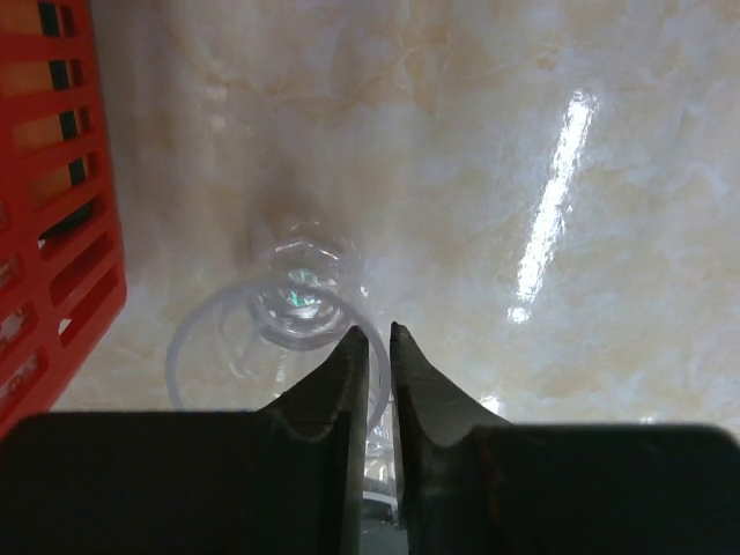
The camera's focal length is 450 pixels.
1. How far does the camera sit from the spot at pixel (346, 142)? Give it in centimeters.
17.2 cm
2. How much distance separates the camera from the spot at pixel (88, 308)? Give it in centimeters.
15.7 cm
3. Depth estimate for the spot at pixel (116, 298), please. Give it in centimeters.
17.7 cm
4. In this picture, how far from the camera is the spot at pixel (236, 54)? Give it in centimeters.
16.0 cm
5. Work out how far the spot at pixel (215, 253) is from the camera's viewpoint. Give it in centimeters.
19.1 cm
6. What distance separates the spot at pixel (597, 260) from the camera? Give it in centimeters.
19.1 cm
7. How far is the spot at pixel (253, 238) located from the spot at pixel (597, 260)? Give it in centimeters.
14.5 cm
8. Is the spot at pixel (253, 238) less than 30 cm out from the lens?
Yes
